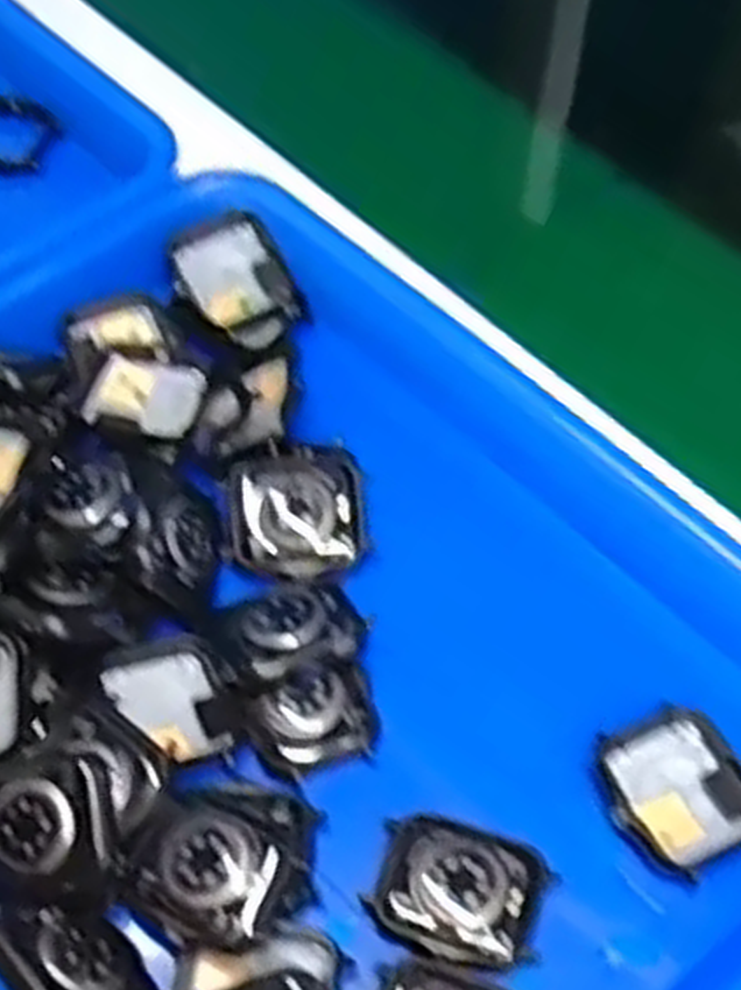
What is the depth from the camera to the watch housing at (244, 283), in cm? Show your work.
Edges: (198, 225), (273, 346)
Physical size across the line of sight ≈ 5.1 cm
Size in pixels = sqrt((273 - 198)^2 + (346 - 225)^2) = 142 px
Focal length ≈ 1270 px
Depth = focal length * physical size / size in pixels = 1270 * 5.1 / 142 = 45.6 cm
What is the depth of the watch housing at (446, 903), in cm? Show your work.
Edges: (380, 865), (537, 915)
Physical size across the line of sight ≈ 4.4 cm
Size in pixels = sqrt((537 - 380)^2 + (915 - 865)^2) = 165 px
Depth = focal length * physical size / size in pixels = 1270 * 4.4 / 165 = 33.9 cm
